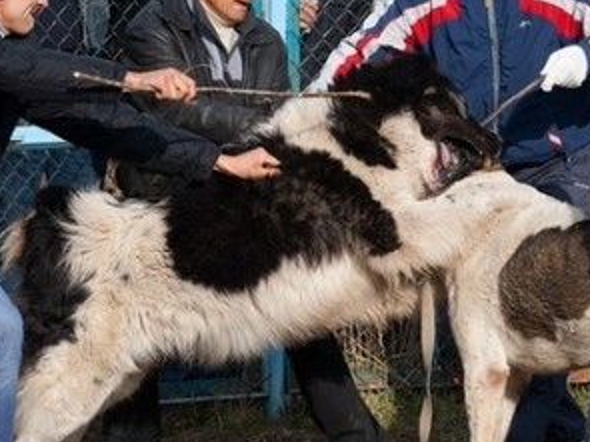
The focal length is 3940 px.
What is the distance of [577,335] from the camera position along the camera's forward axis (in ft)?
42.5

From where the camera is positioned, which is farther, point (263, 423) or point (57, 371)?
point (263, 423)

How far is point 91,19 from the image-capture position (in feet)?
54.1

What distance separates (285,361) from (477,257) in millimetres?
3185

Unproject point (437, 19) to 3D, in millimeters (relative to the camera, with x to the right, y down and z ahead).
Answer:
(517, -736, 14338)

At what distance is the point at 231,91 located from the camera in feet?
44.1

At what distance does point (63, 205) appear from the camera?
45.3 feet

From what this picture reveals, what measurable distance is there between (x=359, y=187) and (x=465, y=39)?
986mm

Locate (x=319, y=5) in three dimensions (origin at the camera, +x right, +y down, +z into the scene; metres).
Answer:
(0.10, -0.91, 16.53)

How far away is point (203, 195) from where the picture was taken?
44.6 feet

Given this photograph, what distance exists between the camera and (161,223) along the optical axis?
44.7 feet

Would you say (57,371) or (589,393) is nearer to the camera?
(57,371)

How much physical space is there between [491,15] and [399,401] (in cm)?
290

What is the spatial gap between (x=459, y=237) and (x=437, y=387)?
351 cm

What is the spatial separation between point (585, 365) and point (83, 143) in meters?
1.88

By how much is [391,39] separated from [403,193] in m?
1.07

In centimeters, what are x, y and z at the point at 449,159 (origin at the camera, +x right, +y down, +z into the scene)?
(53, -22, 1368)

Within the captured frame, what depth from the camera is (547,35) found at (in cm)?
1429

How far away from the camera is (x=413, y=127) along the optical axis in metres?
13.6

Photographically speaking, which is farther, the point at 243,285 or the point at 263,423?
the point at 263,423

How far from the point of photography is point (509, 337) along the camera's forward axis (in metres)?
13.3
